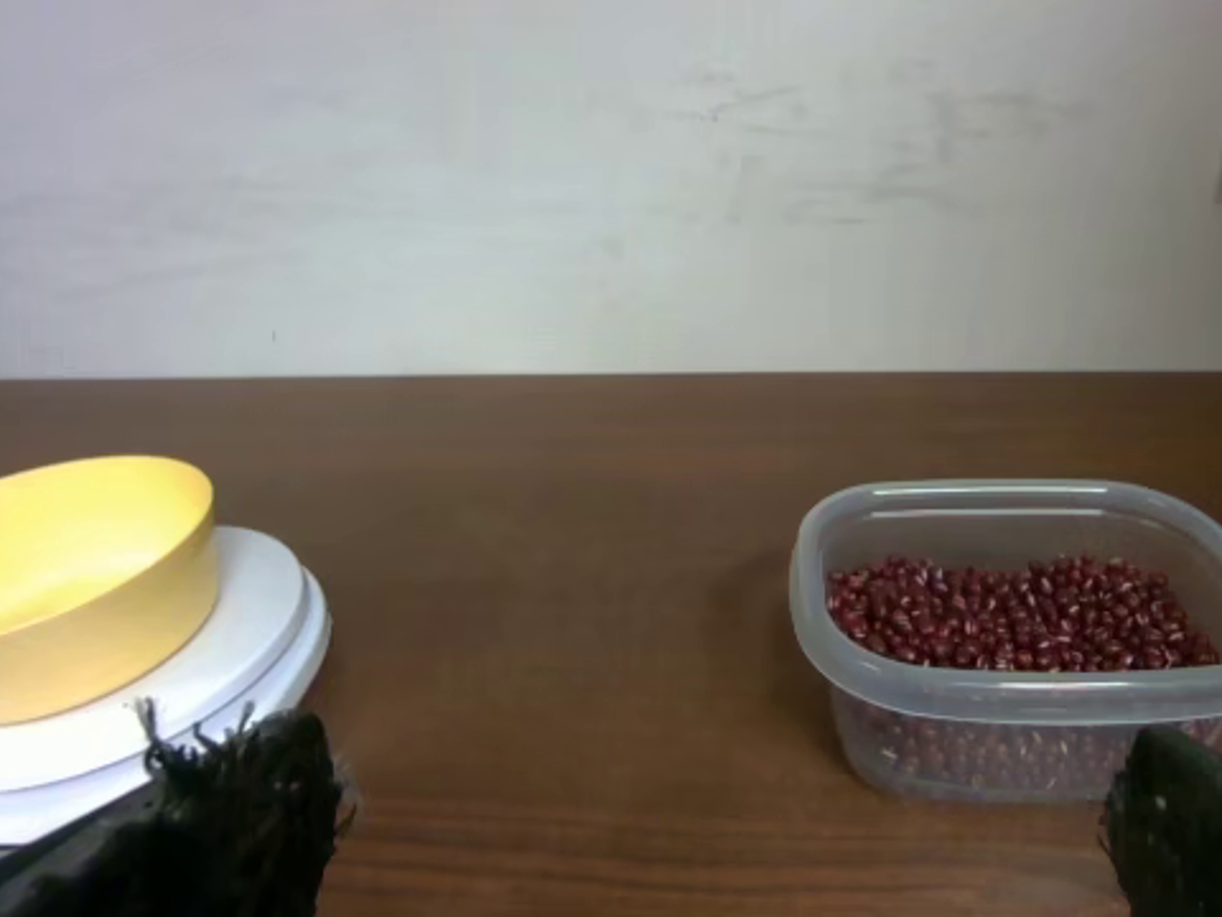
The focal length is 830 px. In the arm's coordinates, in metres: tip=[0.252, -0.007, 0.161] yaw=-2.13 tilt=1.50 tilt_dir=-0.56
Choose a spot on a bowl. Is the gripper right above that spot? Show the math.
Bowl: at (70, 548)
Spot straight below the gripper: below the image
Offset right in the image ≈ -0.283 m
Offset up in the image ≈ 0.216 m
Image right, in the arm's axes = (cos(yaw), sin(yaw)) = (cos(-2.13), sin(-2.13)) = (-0.531, -0.848)
Image up, in the arm's axes = (-sin(yaw), cos(yaw)) = (0.848, -0.531)
Move = offset right × image right + offset up × image up = -0.283 × (-0.531, -0.848) + 0.216 × (0.848, -0.531) = (0.333, 0.125) m
New position = tip + move = (0.252, -0.007) + (0.333, 0.125) = (0.585, 0.118) m
Distance to move = √(0.333² + 0.125²) = 0.356 m
Lined up (within 0.02 m)? 0.356 ≥ 0.02, so no
